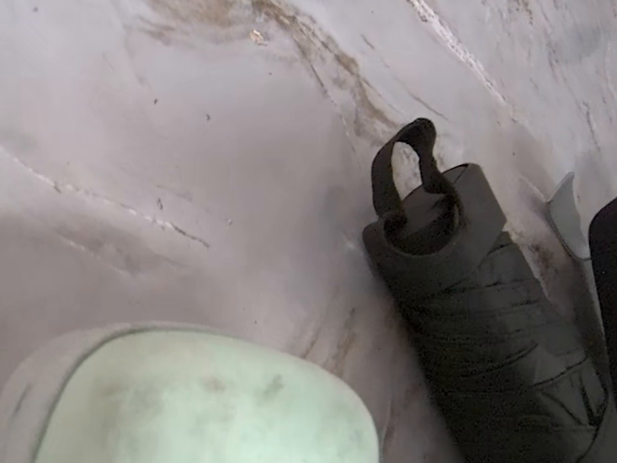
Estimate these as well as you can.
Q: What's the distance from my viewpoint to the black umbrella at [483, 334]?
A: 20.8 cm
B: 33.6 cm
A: A: 20.8 cm
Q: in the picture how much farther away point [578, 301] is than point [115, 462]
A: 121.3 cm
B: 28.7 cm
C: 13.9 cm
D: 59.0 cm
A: B: 28.7 cm
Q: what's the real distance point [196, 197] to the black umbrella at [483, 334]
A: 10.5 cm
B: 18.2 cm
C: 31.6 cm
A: A: 10.5 cm
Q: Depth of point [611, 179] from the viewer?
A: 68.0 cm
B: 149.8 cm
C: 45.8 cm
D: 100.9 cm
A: C: 45.8 cm
